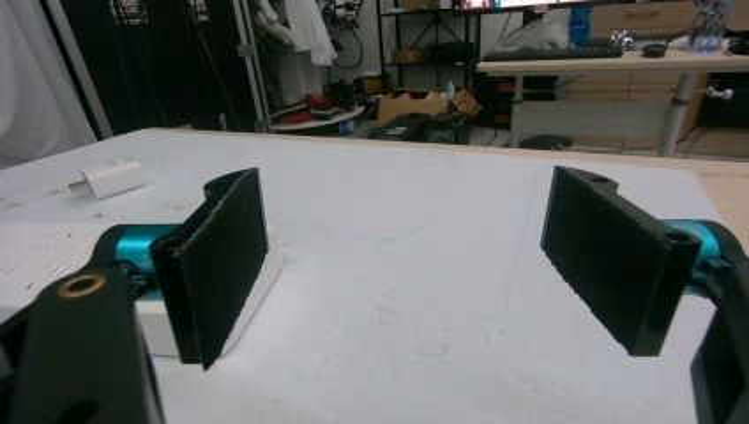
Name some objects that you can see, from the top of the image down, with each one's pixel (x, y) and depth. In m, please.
1. white cloth: [304, 16], 2.634 m
2. clear plastic bottle: [709, 23], 1.126 m
3. black metal shelf: [472, 23], 2.942 m
4. clear plastic bag: [548, 32], 1.497 m
5. black computer mouse: [650, 50], 1.170 m
6. black keyboard: [589, 52], 1.257 m
7. cardboard box: [419, 55], 3.080 m
8. cardboard box: [396, 103], 2.558 m
9. white cloth: [41, 113], 1.553 m
10. white desk: [663, 122], 1.530 m
11. white charger adapter: [119, 175], 0.405 m
12. white power strip: [32, 257], 0.238 m
13. white desk: [416, 283], 0.231 m

